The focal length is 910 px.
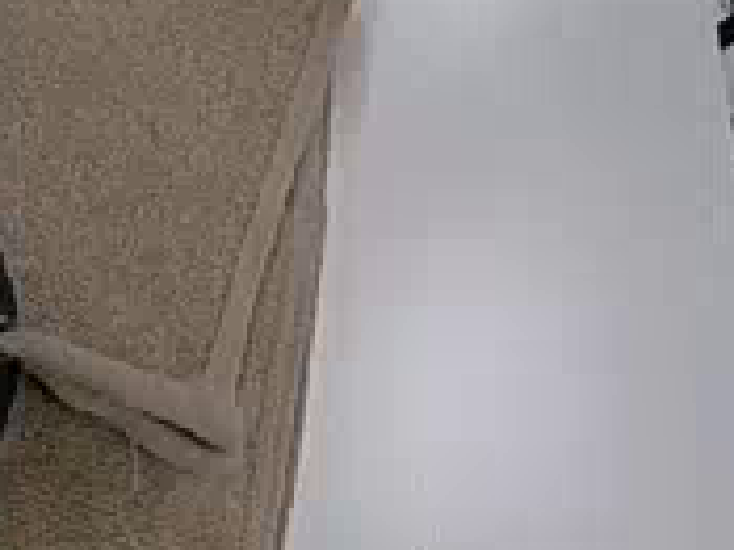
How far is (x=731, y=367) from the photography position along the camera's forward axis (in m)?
0.410

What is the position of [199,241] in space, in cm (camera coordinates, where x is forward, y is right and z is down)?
(25.9, -4.8, -0.9)

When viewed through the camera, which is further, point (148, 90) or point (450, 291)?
point (450, 291)

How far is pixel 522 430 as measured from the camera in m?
0.316

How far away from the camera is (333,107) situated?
340 mm

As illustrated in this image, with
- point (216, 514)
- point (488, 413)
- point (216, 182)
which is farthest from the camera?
point (488, 413)

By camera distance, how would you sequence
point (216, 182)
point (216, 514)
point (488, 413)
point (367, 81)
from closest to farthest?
point (216, 514)
point (216, 182)
point (488, 413)
point (367, 81)

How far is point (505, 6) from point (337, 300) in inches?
8.54

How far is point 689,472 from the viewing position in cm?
35.7

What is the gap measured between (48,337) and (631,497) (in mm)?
221

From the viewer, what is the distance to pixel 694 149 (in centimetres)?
48.5

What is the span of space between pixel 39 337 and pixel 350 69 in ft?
0.625

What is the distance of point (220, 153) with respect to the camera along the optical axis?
0.910ft

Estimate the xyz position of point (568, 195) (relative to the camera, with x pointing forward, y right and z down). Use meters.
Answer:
(0.401, 0.086, -0.034)

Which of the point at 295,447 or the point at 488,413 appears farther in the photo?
the point at 488,413

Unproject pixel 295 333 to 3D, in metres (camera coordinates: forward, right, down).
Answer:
(0.263, -0.021, 0.017)

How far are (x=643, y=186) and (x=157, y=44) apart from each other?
25.1cm

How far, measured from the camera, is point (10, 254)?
9.07 inches

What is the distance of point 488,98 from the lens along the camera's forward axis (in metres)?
0.401

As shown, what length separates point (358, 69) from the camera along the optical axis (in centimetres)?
35.9

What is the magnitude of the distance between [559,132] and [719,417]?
0.468 feet

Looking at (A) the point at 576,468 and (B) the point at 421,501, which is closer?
(B) the point at 421,501

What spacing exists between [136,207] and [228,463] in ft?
0.252
